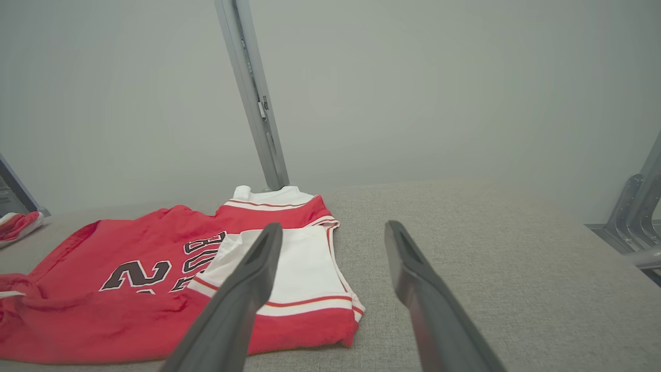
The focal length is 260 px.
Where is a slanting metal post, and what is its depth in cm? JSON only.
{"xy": [271, 159], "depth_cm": 76.4}
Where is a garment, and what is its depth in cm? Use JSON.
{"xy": [101, 308], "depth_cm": 23.7}
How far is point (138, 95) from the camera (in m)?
0.70
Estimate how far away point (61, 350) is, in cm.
21.4
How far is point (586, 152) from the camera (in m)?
0.62
